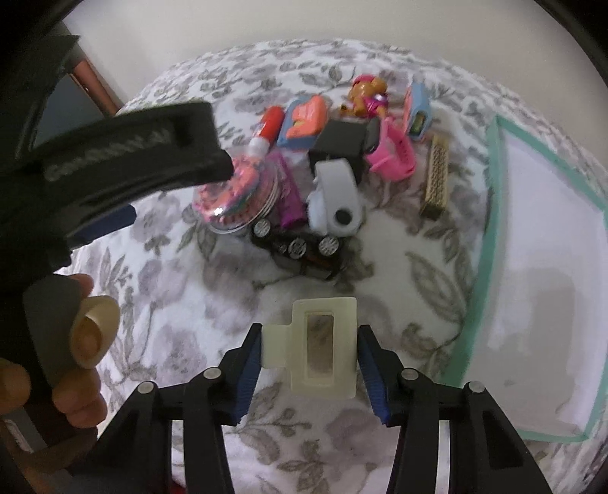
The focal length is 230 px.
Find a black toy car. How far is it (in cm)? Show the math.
Location: (309, 254)
Edges: (290, 271), (300, 231)
Size in pixels = √((300 − 290)² + (271 − 231)²) = 41 px
Physical size ≈ 2.5 cm
Distance from the camera = focal length × physical size ÷ size in pixels = 230 × 2.5 ÷ 41 = 14.0 cm
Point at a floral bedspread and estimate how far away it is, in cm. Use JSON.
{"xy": [190, 288], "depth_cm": 17.0}
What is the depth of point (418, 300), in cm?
14.2
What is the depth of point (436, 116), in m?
0.19
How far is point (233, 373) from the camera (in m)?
0.08
